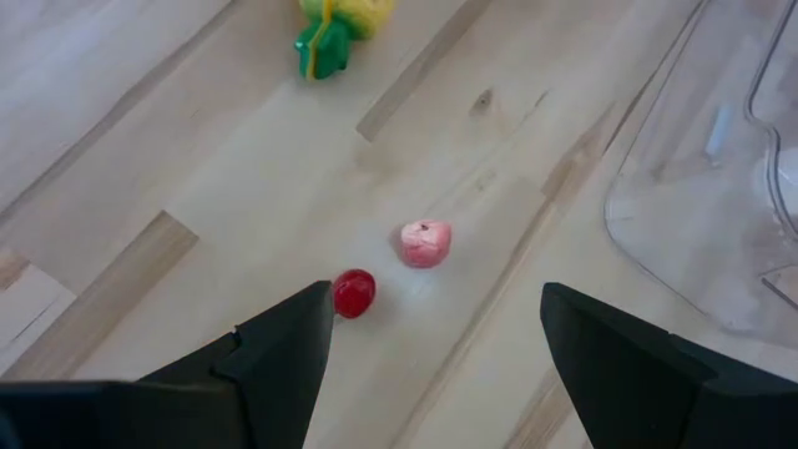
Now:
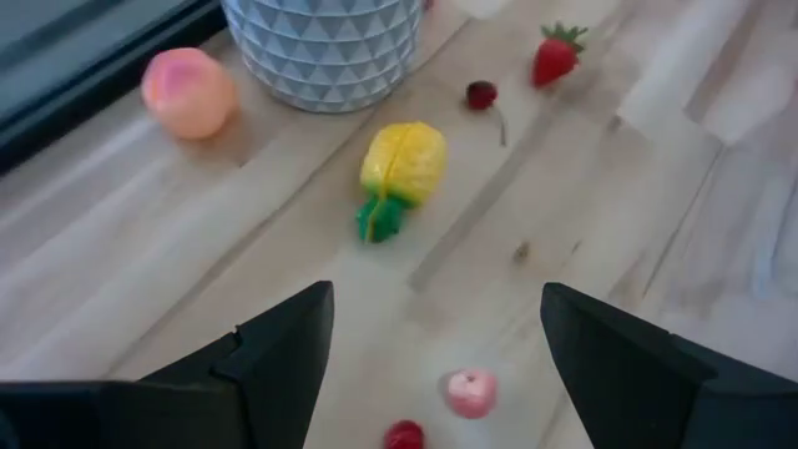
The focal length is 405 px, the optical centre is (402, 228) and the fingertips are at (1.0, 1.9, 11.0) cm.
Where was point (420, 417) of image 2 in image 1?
[370, 265]
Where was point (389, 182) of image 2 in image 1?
[334, 1]
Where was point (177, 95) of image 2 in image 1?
out of view
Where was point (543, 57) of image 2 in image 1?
out of view
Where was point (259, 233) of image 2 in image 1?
[178, 61]
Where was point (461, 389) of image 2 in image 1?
[414, 239]
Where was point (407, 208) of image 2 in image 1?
[355, 39]
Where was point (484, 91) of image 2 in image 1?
out of view
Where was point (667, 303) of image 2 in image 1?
[628, 158]
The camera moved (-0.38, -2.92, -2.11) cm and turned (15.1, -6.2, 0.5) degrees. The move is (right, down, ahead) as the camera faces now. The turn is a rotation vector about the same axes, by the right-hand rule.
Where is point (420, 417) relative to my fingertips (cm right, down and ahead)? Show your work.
Same point in image 1: (370, 265)
Lens distortion: small
With the camera's turn undone = (370, 265) rotated by (-15.1, 6.2, -0.5) degrees = (414, 378)
Shift in y = 378 − 417 = -39 px
Pixels from centre = 378 − 228 = 150 px
Depth = (focal length × move down − pixels from centre × move ahead) / shift = (405 × (-2.92) − 150 × (-2.11)) / (-39) = (-1182.6 − (-316.5)) / (-39) = -866.1 / (-39) = 22.2 cm
Right of the camera = (x − centre x) × depth / focal length = (420 − 402) × 22.2 / 405 = 1.0 cm
Down from the camera = (y − centre y) × depth / focal length = (417 − 228) × 22.2 / 405 = 10.4 cm
From the fingertips = (right, down, depth) − fingertips = (1.0, 10.4, 22.2) − (1.0, 1.9, 11.0) = (0.0, 8.5, 11.2) cm
Between the fingers? no
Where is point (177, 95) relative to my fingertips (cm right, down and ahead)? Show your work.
Same point in image 1: out of view, so can't triangulate
Depth by eye ≈ 24.2 cm
Right of the camera ≈ -13.6 cm
Down from the camera ≈ -8.0 cm
From the fingertips = (right, down, depth) − fingertips = (-13.6, -8.0, 24.2) − (1.0, 1.9, 11.0) = (-14.6, -9.9, 13.2) cm
Between the fingers? no
